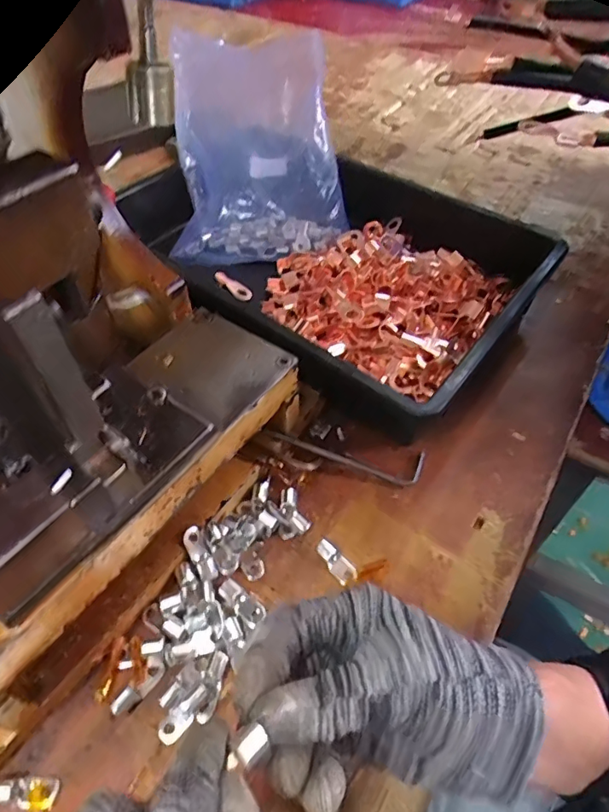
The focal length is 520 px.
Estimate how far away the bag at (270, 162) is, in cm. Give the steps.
Edges: (274, 37), (273, 261)
Physical span: about 22.9 cm
Span in pixels = sqrt((274 - 273)^2 + (261 - 37)^2) = 224 px
Depth = focal length * physical span / span in pixels = 520 * 22.9 / 224 = 53.2 cm
